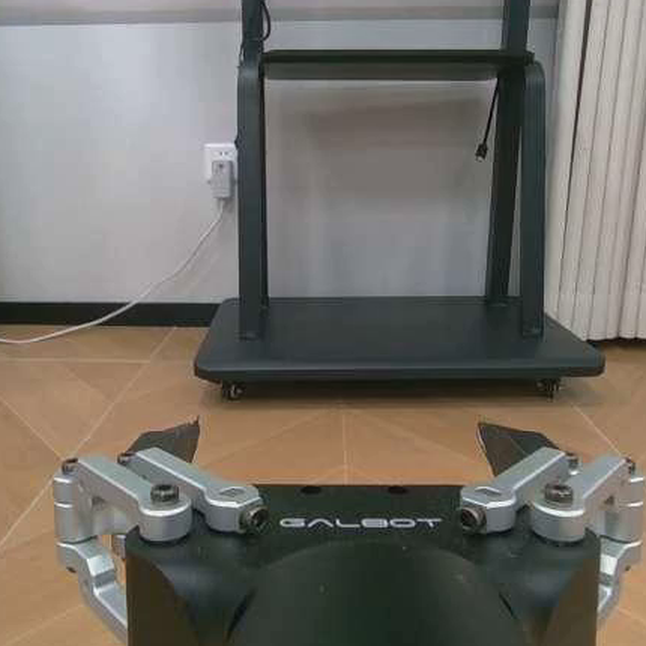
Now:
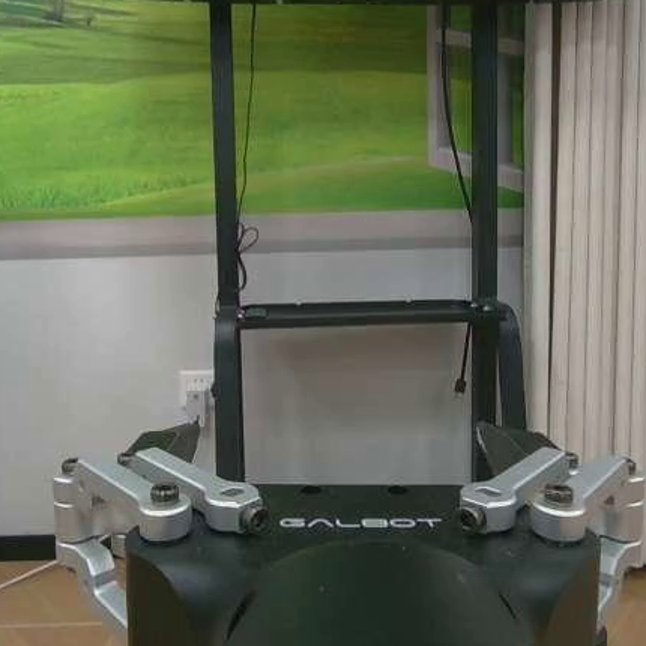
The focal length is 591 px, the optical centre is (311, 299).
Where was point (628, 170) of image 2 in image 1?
out of view
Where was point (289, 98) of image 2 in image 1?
out of view
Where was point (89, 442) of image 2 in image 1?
[120, 214]
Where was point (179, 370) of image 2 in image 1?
[204, 143]
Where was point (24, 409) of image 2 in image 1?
[58, 180]
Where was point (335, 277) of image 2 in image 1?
[361, 47]
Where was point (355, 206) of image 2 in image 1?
out of view
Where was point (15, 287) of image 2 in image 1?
[44, 54]
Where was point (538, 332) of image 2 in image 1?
[566, 96]
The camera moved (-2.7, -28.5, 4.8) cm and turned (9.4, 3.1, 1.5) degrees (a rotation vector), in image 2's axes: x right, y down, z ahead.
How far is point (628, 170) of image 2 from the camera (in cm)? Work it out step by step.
Match in image 1: out of view, so can't triangulate
Depth by eye ≈ 114.9 cm
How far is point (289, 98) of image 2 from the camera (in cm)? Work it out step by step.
Match in image 1: out of view, so can't triangulate
Depth by eye ≈ 126.0 cm
